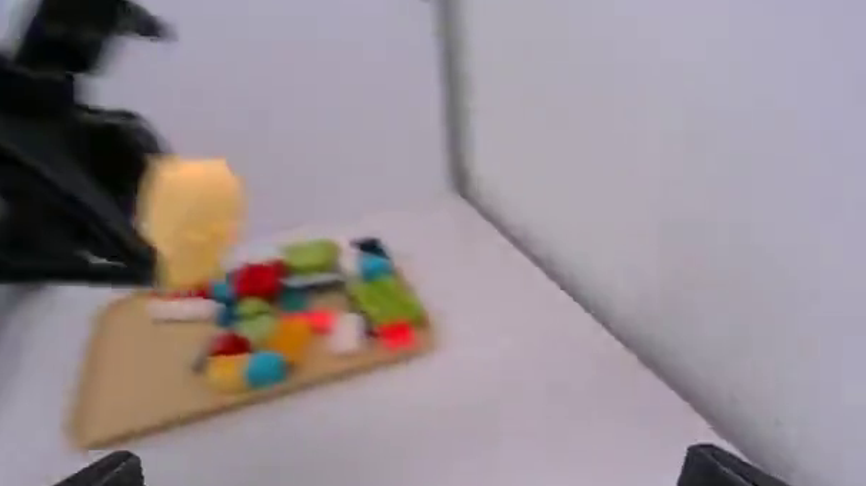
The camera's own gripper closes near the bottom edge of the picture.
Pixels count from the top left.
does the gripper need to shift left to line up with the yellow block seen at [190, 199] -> yes
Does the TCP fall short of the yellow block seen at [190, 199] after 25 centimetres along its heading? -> no
